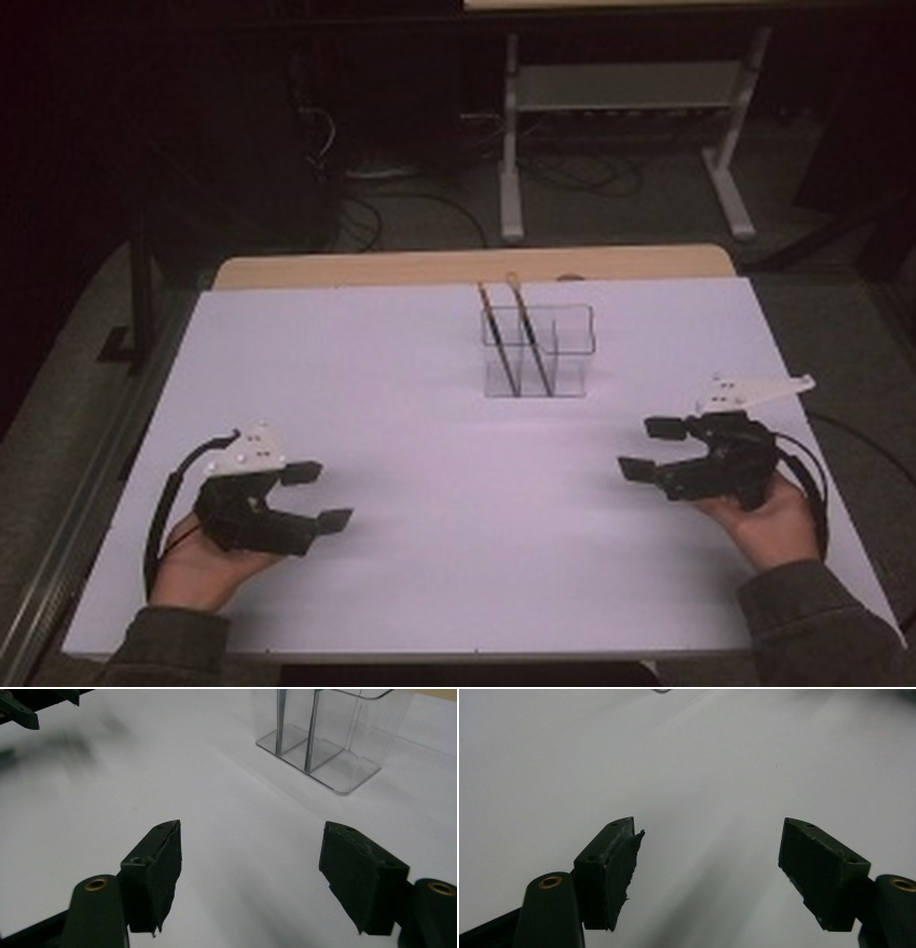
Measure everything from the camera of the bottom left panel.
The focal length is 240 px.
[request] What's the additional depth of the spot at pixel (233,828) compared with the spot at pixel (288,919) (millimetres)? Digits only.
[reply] 55
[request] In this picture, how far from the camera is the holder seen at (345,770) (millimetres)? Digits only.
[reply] 196
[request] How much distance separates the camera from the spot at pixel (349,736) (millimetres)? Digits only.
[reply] 172
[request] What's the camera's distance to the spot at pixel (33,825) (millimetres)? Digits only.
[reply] 262
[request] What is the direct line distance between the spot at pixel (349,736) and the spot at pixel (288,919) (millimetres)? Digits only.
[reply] 138
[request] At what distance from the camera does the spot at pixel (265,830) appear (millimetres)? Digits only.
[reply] 199
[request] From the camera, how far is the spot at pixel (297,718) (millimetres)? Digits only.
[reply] 200
